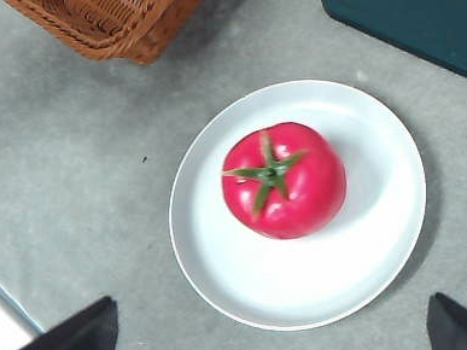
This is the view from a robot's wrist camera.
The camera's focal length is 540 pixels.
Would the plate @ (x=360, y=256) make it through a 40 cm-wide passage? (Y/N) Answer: Y
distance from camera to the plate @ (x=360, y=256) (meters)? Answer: 0.366 m
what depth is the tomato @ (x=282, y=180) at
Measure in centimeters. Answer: 34.6 cm
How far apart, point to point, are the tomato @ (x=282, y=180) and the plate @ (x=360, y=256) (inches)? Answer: 3.0 in
